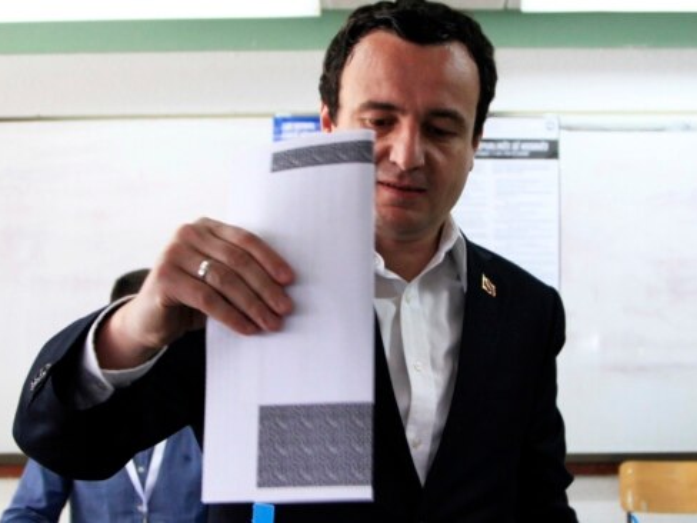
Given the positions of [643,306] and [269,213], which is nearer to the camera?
[269,213]

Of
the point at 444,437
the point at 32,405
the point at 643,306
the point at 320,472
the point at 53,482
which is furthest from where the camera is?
the point at 643,306

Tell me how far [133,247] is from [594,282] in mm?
1730

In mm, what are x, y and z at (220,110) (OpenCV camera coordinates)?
(-484, -572, 2670)

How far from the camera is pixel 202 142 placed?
2661 millimetres

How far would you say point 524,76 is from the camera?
8.53ft

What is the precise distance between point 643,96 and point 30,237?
236cm

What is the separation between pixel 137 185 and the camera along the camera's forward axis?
2.66 metres

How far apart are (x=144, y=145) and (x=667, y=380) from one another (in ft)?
7.01

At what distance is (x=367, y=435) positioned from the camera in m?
0.52

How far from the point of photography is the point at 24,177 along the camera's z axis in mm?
2679

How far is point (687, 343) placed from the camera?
2.50m

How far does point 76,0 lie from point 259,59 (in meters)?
0.65

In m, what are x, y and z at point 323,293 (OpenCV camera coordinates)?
(-0.02, 0.03, 0.55)

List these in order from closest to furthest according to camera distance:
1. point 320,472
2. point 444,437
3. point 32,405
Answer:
1. point 320,472
2. point 32,405
3. point 444,437

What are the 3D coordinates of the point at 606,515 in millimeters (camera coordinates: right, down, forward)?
(941, 926, 2483)

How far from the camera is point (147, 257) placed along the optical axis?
2.67 m

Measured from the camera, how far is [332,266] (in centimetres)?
55

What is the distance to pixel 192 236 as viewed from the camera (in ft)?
1.94

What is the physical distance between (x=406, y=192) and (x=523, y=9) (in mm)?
1903

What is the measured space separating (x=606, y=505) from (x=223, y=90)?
6.88 feet

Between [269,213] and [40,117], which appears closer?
[269,213]

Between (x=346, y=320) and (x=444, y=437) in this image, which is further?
(x=444, y=437)
